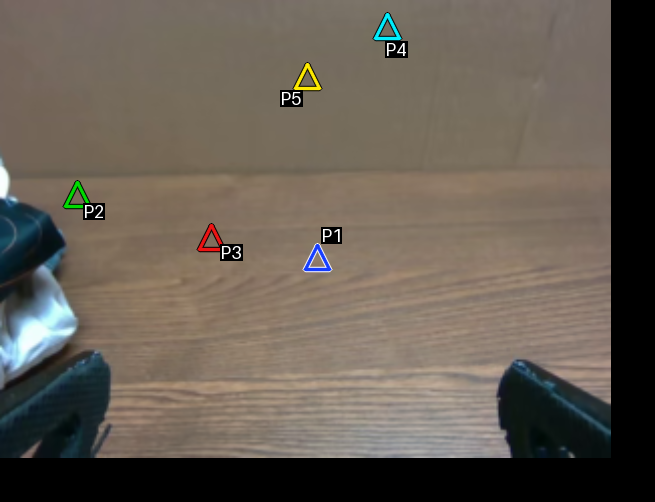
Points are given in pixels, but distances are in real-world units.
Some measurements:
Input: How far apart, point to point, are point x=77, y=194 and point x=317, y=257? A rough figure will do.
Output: Roughly 14 inches.
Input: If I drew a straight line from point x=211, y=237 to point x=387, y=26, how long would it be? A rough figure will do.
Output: Roughly 14 inches.
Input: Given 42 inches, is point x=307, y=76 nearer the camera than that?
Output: Yes.
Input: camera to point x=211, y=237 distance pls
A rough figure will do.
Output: Roughly 18 inches.
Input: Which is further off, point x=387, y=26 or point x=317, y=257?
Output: Point x=387, y=26.
